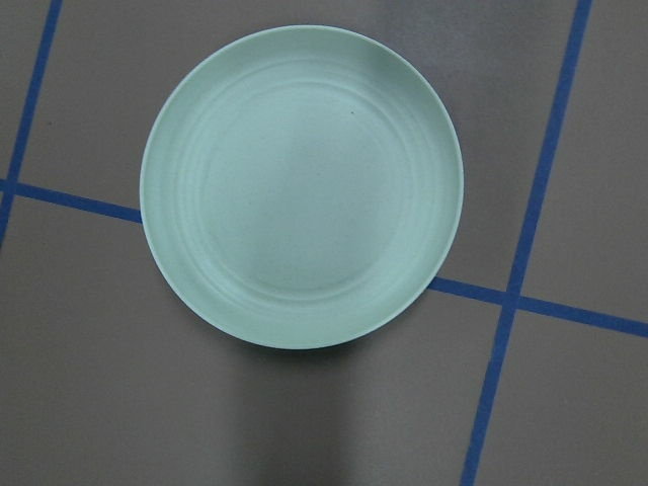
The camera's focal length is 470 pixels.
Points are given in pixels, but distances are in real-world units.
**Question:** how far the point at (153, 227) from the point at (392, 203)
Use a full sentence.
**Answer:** Taking depth into account, the point at (153, 227) and the point at (392, 203) are 17.4 cm apart.

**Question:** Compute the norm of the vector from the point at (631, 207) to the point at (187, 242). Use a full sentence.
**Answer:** The distance of the point at (631, 207) from the point at (187, 242) is about 31.5 cm.

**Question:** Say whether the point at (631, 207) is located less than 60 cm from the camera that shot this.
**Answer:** yes

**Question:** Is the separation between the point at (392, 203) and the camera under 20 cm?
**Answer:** no

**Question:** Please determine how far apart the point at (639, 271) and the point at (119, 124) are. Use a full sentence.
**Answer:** As the crow flies, the point at (639, 271) to the point at (119, 124) is 39.1 cm.

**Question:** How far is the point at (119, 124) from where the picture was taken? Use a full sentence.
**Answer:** Along the camera's viewing axis, the point at (119, 124) is 35.6 cm out.

